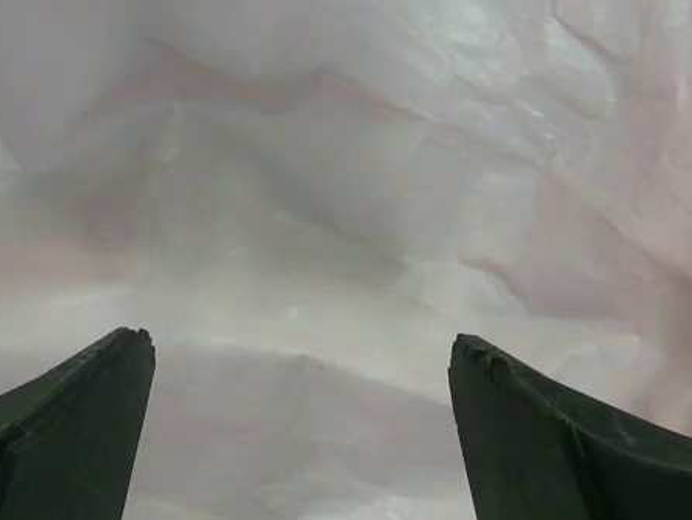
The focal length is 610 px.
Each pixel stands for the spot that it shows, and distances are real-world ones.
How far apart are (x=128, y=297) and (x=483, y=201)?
4.26 inches

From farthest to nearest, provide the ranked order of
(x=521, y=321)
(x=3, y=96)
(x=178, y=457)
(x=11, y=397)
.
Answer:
(x=521, y=321) → (x=178, y=457) → (x=3, y=96) → (x=11, y=397)

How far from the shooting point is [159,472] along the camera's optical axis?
18.7 centimetres

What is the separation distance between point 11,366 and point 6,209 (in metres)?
0.048

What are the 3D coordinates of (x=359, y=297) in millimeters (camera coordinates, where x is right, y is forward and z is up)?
(4, 187, -11)

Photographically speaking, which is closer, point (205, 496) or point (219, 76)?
point (219, 76)

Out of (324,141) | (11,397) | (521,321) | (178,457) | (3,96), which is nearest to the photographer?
(11,397)

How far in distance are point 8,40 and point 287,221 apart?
79 millimetres

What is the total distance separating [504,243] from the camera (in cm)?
19.5

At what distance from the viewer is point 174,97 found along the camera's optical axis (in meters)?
0.142

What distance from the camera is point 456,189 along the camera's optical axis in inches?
7.16

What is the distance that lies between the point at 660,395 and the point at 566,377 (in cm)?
5.8

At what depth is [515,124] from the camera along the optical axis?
18.2 centimetres

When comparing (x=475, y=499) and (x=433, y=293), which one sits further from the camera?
(x=433, y=293)

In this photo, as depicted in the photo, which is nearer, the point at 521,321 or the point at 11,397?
the point at 11,397

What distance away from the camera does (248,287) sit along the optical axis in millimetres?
175

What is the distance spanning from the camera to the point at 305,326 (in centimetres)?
18.6

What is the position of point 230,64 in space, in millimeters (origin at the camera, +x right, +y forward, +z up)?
(-28, 144, 47)

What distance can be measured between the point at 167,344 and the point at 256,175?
0.190 ft

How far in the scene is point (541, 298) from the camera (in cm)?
20.9

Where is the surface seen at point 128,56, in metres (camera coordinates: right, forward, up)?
(-0.049, 0.135, 0.046)

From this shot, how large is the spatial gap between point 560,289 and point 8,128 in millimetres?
173

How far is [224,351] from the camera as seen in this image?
0.595 ft
